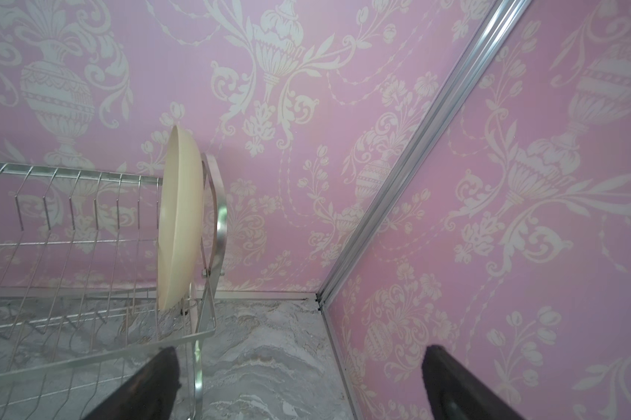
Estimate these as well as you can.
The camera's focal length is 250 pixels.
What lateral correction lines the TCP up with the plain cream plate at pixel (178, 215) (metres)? Estimate: 0.099 m to the left.
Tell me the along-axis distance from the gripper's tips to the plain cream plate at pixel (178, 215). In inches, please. I'd say 5.0 in.
